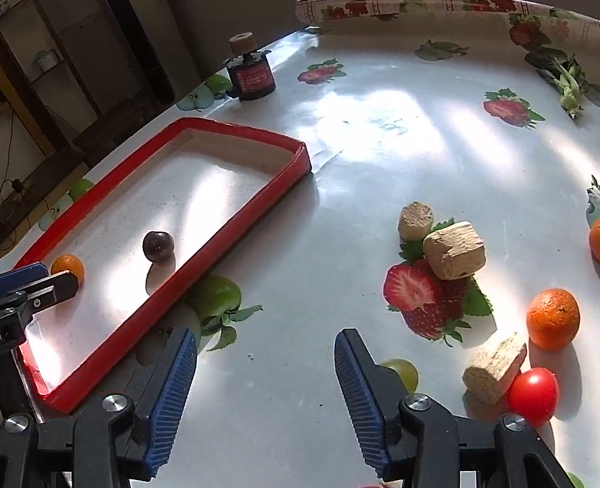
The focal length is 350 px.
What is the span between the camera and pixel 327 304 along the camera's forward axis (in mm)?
228

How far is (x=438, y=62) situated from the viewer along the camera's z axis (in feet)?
1.399

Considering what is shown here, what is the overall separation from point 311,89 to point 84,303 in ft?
1.239

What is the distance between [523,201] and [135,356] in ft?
1.080

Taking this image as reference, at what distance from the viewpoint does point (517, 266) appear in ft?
0.688

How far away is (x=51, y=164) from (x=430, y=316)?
7.027 ft

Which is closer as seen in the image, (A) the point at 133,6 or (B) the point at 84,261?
(B) the point at 84,261

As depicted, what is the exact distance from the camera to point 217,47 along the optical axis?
1.837 metres

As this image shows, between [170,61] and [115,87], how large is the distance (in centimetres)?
38.9

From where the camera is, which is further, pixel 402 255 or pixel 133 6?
pixel 133 6

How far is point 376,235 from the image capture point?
255 millimetres

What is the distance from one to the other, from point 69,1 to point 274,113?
1.927 metres

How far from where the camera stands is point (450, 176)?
27.7 cm

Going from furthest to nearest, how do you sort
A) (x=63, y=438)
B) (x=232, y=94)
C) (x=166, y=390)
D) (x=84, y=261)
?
(x=232, y=94)
(x=84, y=261)
(x=166, y=390)
(x=63, y=438)

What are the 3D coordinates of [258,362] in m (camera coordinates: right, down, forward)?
(-0.025, 0.075, 0.210)

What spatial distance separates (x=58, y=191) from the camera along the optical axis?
4.812 feet

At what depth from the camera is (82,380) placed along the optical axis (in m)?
0.193

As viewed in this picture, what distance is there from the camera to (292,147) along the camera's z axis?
0.312 metres

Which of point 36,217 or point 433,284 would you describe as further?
point 36,217

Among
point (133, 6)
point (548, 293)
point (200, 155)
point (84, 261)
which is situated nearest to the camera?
point (548, 293)

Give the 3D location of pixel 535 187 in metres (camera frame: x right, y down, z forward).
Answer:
(0.206, -0.048, 0.248)

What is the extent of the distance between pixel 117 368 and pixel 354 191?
0.238m

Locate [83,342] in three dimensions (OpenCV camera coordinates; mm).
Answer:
(-179, 83, 241)
